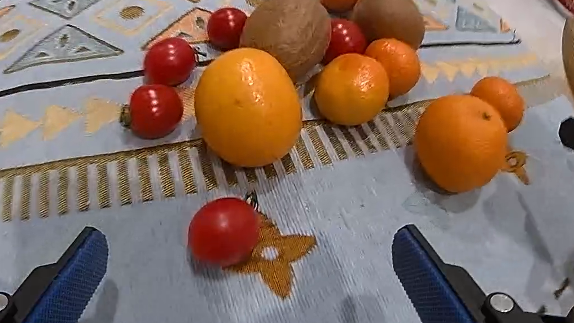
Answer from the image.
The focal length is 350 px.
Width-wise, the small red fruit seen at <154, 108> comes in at 2.8 centimeters.
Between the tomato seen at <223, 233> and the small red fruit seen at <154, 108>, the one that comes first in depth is the tomato.
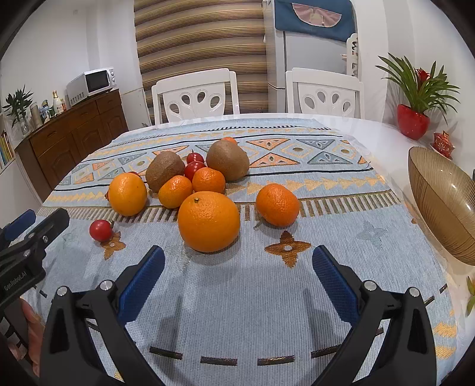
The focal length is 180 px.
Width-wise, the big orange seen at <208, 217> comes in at 5.4 centimeters.
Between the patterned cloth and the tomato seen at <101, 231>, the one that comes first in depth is the patterned cloth.
